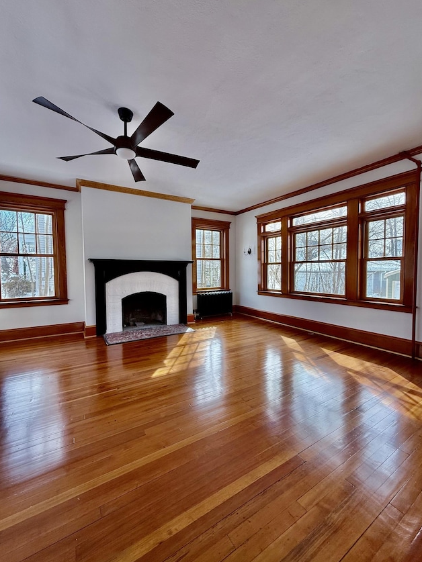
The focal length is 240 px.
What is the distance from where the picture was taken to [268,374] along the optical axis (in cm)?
288

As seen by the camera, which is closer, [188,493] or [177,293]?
[188,493]

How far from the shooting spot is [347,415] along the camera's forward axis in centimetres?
205

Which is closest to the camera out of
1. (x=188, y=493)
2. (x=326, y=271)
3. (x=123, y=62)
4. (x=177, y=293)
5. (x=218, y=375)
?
(x=188, y=493)

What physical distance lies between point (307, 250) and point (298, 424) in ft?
12.1

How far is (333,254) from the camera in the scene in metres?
4.37

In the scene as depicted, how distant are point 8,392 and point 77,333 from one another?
2336 mm

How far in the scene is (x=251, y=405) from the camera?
221cm

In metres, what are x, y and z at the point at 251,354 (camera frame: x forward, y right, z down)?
(3.56, 0.62, 1.11)

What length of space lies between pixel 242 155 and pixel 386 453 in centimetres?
354

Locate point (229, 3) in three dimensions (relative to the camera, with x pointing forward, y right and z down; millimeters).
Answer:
(1442, 112, -1680)

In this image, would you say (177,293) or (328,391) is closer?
(328,391)

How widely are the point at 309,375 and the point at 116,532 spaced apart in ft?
7.80

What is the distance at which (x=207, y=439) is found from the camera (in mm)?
1777

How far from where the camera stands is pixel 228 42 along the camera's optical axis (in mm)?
1689

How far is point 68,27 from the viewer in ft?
5.14

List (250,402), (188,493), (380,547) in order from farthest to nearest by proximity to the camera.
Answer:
(250,402) > (188,493) > (380,547)

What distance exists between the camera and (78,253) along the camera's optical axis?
4.74 m

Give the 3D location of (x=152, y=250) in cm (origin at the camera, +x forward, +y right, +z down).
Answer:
(507, -127, -66)

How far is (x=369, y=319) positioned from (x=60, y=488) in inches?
169

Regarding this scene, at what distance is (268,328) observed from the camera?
200 inches

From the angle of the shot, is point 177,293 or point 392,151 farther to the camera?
point 177,293

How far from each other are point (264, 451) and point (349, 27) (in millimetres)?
2964
